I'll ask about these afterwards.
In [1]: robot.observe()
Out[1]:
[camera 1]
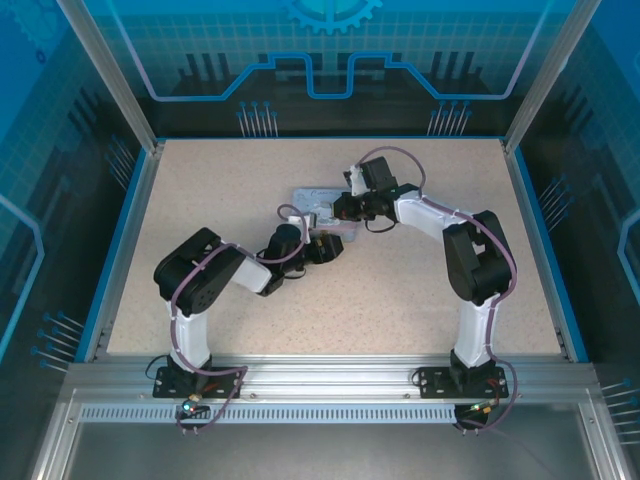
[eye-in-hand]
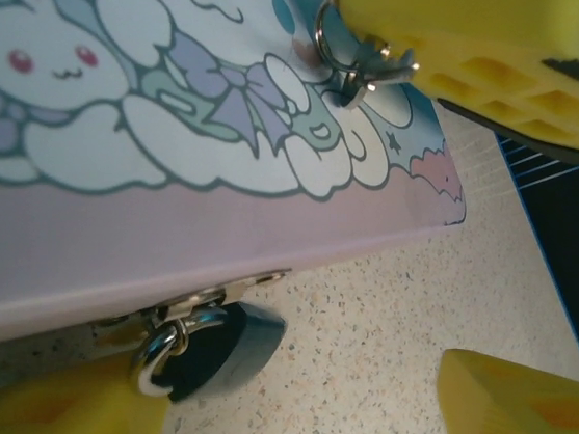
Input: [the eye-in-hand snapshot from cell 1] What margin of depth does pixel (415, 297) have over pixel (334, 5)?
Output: 152 mm
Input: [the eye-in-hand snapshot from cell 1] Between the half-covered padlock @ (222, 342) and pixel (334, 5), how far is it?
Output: 76 mm
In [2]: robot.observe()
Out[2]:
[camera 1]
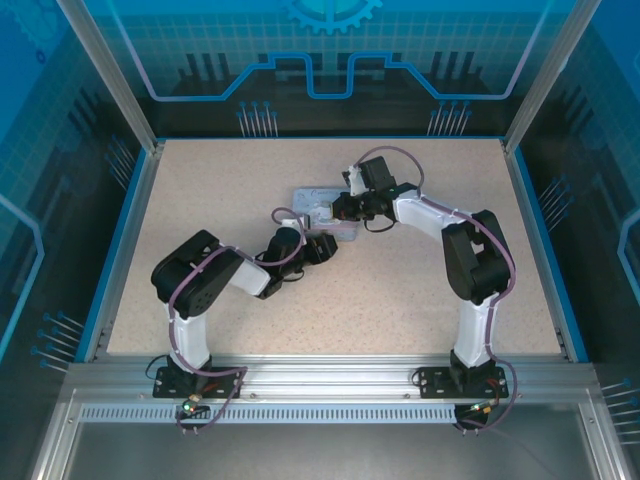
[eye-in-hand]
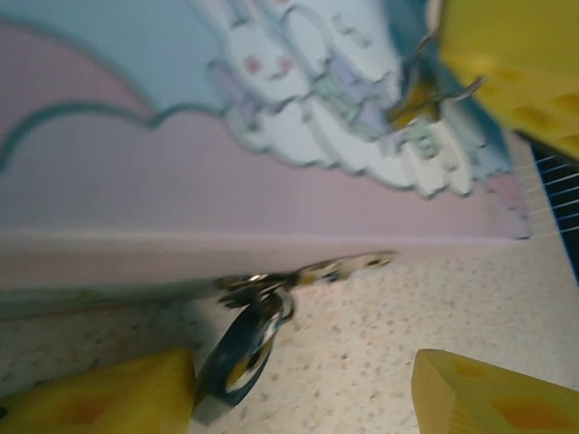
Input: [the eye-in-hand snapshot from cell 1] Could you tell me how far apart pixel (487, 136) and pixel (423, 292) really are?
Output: 356 mm
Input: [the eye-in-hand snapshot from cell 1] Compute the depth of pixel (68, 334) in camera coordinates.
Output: 99 mm
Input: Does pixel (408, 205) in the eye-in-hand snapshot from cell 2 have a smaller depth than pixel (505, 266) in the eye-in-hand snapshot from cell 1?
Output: yes
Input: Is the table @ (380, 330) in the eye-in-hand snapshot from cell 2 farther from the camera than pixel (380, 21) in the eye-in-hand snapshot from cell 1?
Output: yes
